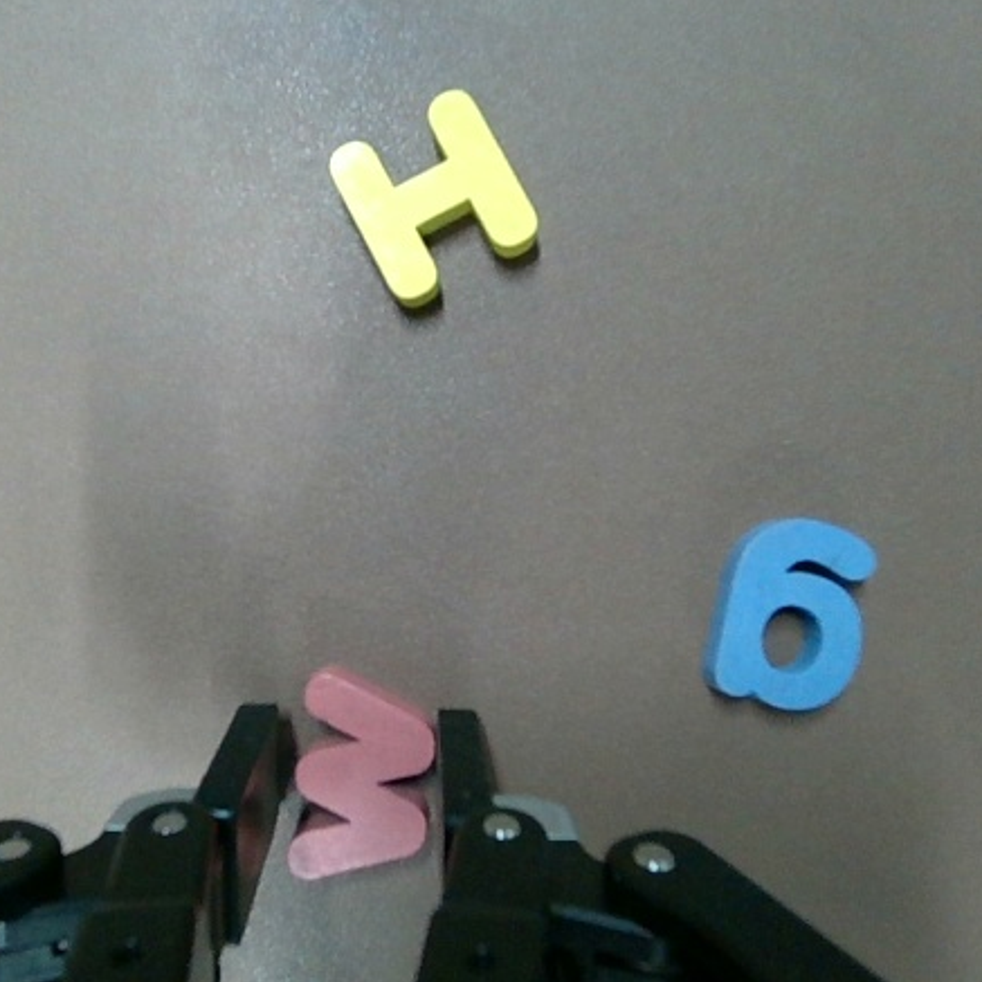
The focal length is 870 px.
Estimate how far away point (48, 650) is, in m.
0.165
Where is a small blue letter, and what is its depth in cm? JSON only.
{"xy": [796, 567], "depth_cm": 15.4}
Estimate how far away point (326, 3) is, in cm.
17.1
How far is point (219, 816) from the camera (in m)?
0.123
